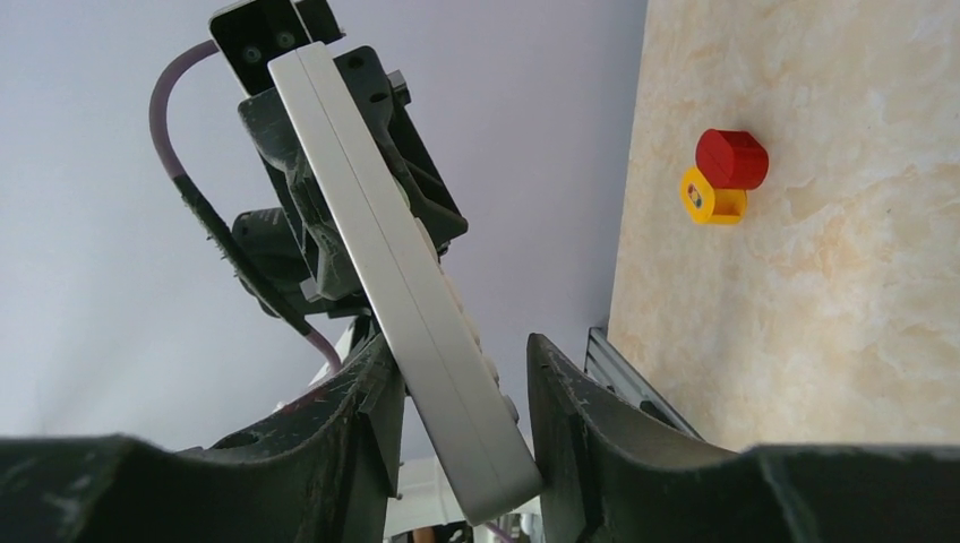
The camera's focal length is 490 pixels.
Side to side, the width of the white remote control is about 0.02 metres.
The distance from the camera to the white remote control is 0.11 metres.
